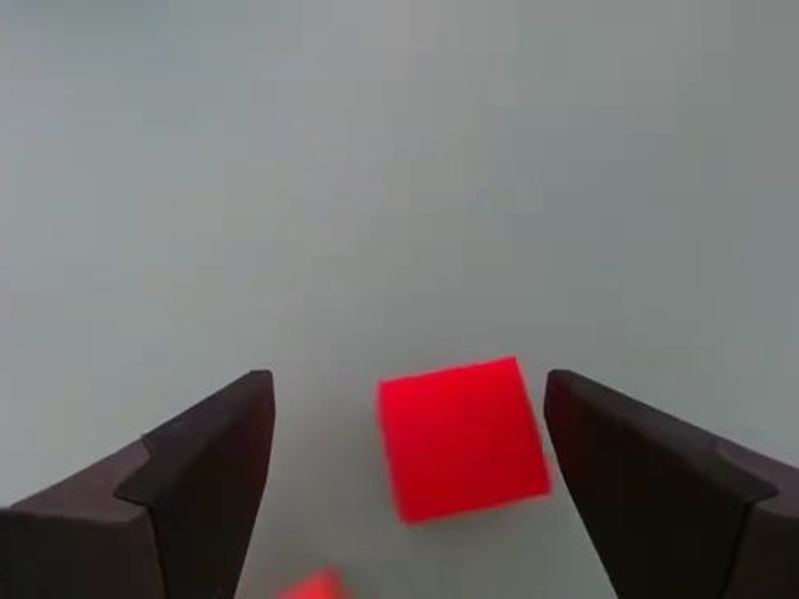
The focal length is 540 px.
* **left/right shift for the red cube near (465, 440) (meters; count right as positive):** 0.011
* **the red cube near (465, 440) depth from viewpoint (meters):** 0.106
